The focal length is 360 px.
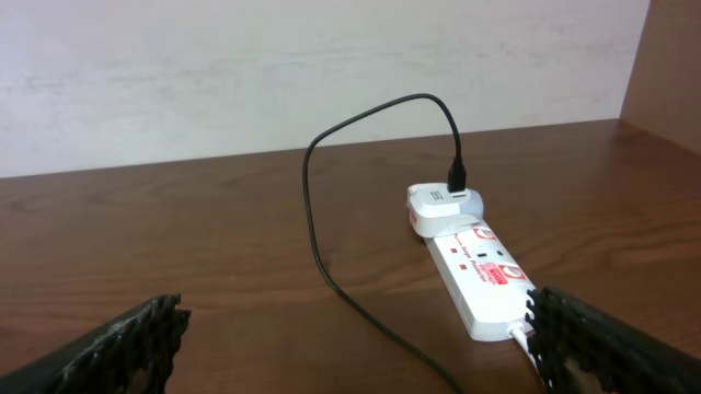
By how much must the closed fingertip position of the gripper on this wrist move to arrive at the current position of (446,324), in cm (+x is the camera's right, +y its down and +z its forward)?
(7.9, 6.8, 18.8)

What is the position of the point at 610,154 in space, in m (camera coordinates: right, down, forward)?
(0.386, -0.059, 0.516)

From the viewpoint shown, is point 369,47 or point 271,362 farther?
point 369,47

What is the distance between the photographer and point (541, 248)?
35.7cm

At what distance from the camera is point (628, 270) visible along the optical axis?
0.323m

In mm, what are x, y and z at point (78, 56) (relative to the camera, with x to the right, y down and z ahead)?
(-395, -204, 517)

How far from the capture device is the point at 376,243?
0.378 metres

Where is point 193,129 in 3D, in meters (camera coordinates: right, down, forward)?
(-0.255, -0.109, 0.586)

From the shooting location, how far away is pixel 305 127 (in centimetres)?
60.0

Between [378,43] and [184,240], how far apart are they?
39.5cm

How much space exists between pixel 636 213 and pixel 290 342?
1.313ft

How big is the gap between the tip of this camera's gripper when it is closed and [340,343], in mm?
199

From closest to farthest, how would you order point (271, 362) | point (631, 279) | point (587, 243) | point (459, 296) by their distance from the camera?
point (271, 362) < point (459, 296) < point (631, 279) < point (587, 243)

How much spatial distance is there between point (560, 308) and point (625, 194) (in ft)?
1.495

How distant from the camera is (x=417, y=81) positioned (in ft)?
1.901

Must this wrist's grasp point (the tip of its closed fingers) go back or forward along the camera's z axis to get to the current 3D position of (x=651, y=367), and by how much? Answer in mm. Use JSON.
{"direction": "back", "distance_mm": 38}

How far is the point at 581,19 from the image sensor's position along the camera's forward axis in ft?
1.812

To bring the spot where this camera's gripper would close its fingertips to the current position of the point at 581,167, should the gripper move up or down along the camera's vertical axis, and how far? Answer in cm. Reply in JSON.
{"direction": "up", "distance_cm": 7.3}

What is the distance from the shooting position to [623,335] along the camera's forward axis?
64mm

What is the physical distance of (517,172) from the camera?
491mm

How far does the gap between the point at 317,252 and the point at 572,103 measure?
54.5cm

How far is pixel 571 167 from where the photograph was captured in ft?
1.606

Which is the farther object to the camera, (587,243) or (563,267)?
(587,243)

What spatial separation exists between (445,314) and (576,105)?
532mm

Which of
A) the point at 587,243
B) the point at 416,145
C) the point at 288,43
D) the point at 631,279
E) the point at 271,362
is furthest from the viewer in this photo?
the point at 416,145

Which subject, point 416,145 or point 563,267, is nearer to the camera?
point 563,267

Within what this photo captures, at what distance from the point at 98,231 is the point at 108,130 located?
0.216 metres
